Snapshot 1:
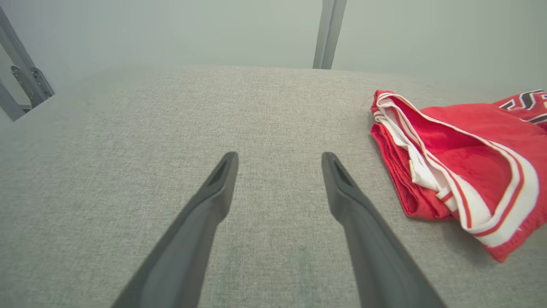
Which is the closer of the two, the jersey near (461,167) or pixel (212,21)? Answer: The jersey near (461,167).
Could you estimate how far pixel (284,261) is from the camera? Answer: About 14.5 centimeters.
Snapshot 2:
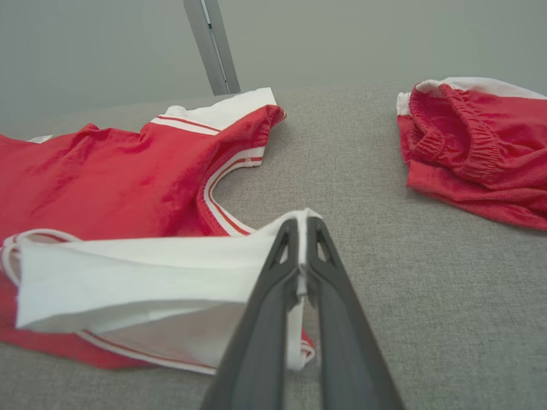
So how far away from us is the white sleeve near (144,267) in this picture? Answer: About 11.0 centimeters.
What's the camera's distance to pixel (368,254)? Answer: About 18.4 centimeters.
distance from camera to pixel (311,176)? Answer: About 24.3 centimeters.
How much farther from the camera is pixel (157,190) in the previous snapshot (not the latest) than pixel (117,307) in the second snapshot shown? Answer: 7.8 centimeters.
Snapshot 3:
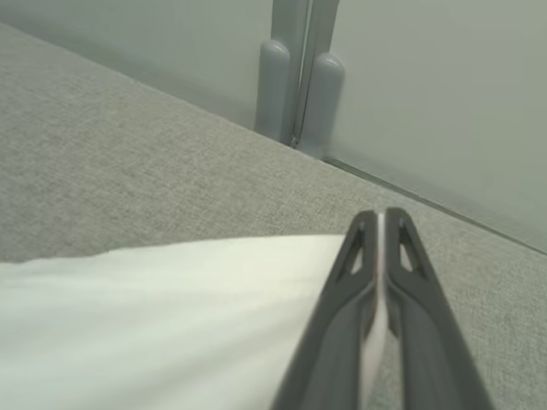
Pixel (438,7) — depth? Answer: About 37.1 centimeters.
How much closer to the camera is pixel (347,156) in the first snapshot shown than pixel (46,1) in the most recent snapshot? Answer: 38.8 centimeters.
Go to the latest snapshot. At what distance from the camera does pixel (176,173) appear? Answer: About 21.3 centimeters.
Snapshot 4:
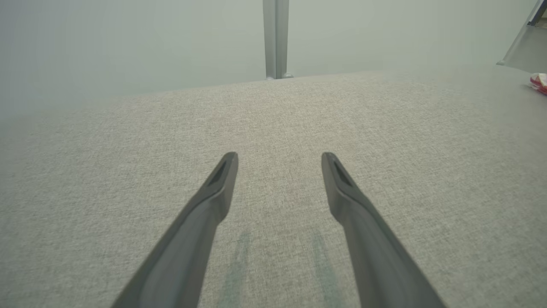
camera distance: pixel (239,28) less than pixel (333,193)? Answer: No.
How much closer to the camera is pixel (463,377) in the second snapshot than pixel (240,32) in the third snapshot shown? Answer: 36.9 centimeters.
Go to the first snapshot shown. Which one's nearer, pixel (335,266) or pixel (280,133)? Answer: Pixel (335,266).
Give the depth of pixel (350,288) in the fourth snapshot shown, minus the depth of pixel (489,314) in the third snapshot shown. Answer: -5.8 centimeters.
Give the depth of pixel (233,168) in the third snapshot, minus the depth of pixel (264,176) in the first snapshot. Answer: 3.0 centimeters.
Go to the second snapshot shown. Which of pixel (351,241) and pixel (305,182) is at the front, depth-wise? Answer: Pixel (351,241).
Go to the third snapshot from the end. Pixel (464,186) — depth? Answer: About 19.2 centimeters.
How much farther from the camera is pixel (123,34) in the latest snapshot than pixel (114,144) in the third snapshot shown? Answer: 28.6 centimeters.
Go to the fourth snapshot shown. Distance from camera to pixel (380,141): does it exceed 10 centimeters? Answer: Yes.
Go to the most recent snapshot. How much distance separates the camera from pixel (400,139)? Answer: About 21.1 centimeters.
